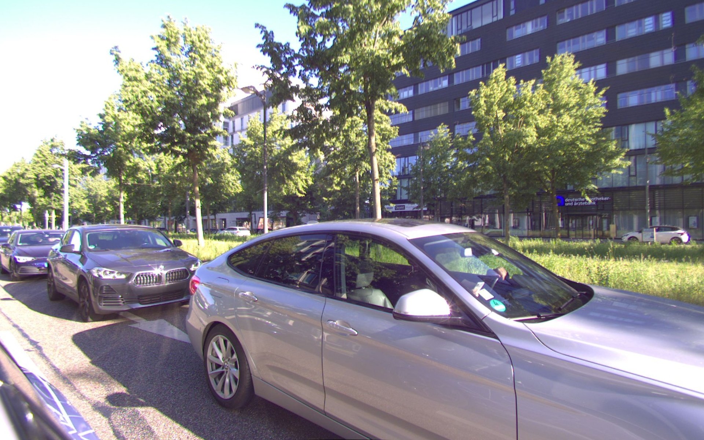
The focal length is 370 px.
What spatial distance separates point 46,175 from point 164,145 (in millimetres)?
27079

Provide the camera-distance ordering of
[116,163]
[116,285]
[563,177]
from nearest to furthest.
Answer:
[116,285], [116,163], [563,177]

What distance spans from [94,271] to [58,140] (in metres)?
41.6

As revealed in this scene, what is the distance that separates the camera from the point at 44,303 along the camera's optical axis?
737cm

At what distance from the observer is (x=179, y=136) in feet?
50.2

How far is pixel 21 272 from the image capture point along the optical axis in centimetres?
999

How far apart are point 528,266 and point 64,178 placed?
4374cm

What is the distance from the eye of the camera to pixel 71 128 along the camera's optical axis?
69.4 feet

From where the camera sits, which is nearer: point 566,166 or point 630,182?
point 566,166

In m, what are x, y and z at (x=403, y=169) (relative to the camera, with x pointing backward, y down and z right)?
(-55.39, -7.17, 8.60)

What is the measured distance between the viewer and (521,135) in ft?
56.2

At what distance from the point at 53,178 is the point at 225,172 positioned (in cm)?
1548

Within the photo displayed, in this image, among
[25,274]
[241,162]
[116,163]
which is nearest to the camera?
[25,274]

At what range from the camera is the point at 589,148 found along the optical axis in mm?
27595

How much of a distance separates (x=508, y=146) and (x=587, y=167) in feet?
33.0

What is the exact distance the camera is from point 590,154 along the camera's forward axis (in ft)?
79.9

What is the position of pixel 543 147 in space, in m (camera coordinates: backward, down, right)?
(-18.61, -3.50, 10.00)

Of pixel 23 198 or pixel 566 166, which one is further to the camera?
pixel 23 198

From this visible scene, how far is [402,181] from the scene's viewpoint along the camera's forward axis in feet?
172

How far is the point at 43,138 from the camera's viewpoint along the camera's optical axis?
36.2 metres

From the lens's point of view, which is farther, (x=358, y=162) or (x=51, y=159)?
(x=51, y=159)

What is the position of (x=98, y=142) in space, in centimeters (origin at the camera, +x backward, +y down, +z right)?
(-2289, -464, -1553)

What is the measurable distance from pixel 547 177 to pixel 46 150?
152ft
